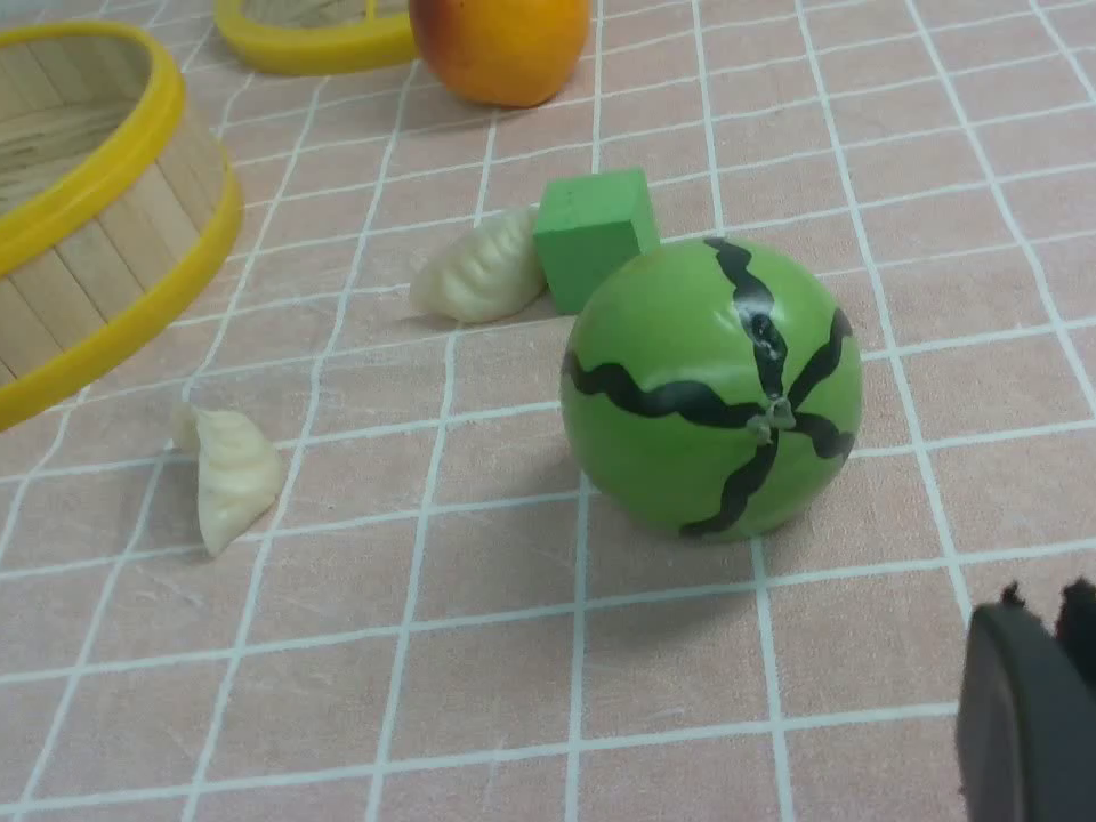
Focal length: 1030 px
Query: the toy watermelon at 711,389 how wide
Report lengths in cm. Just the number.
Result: 7.4
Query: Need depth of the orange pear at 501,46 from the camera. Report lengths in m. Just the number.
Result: 0.456
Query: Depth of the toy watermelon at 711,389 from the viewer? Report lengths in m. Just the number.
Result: 0.233
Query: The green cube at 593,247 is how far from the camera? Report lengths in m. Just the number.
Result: 0.355
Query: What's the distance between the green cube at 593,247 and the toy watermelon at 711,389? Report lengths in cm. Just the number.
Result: 13.7
